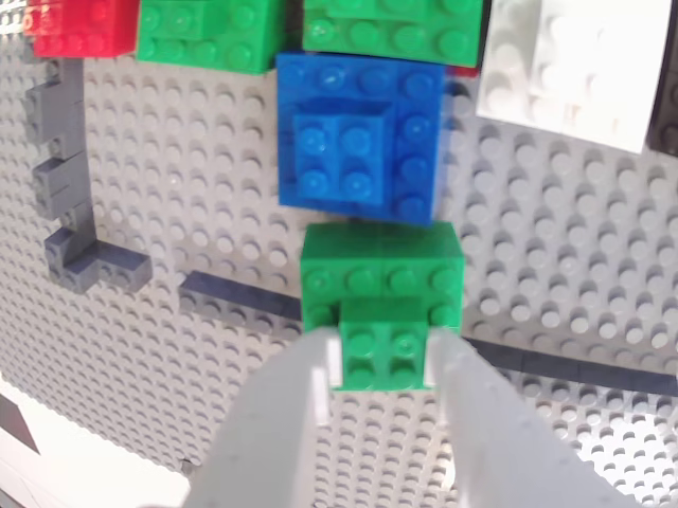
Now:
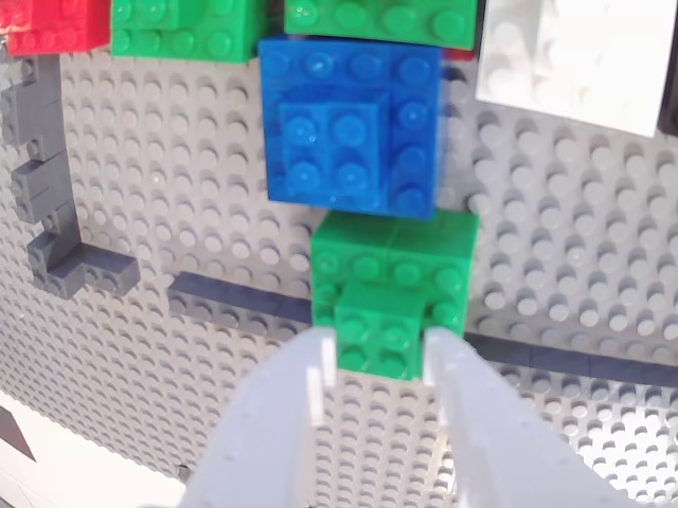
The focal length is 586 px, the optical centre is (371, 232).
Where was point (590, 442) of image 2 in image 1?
[579, 446]
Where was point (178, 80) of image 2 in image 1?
[198, 87]
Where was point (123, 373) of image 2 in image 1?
[131, 367]
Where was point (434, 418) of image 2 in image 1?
[430, 419]
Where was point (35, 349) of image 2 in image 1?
[45, 343]
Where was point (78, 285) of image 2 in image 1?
[92, 281]
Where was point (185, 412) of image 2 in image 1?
[191, 407]
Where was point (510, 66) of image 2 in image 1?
[508, 84]
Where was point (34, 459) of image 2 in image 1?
[38, 452]
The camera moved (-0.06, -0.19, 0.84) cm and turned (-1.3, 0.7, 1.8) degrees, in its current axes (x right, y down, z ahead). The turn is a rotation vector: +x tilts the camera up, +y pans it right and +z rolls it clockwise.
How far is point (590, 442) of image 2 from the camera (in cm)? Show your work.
Match in image 1: (579, 446)
Lens distortion: too large to triangulate
Depth by eye ≈ 15.3 cm
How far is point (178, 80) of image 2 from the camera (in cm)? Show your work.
Match in image 1: (198, 87)
Lens distortion: too large to triangulate
Depth by eye ≈ 12.9 cm
